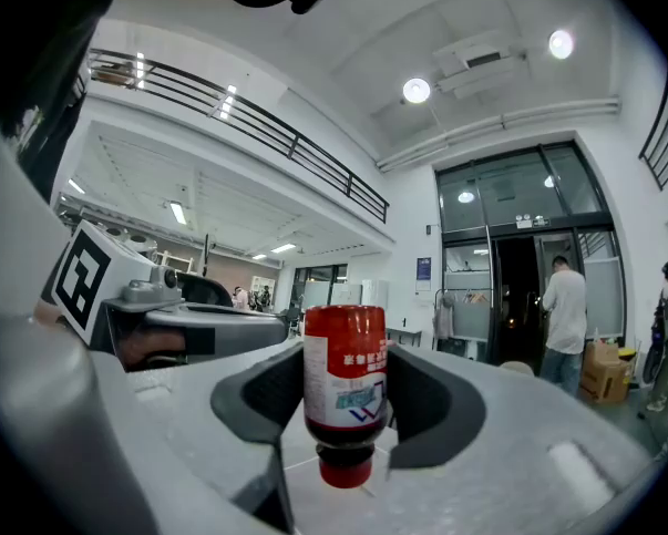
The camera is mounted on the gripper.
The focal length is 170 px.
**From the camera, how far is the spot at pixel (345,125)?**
10.0 feet.

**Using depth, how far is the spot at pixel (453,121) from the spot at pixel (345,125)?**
8.9 feet.

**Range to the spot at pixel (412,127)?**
11.0 feet.

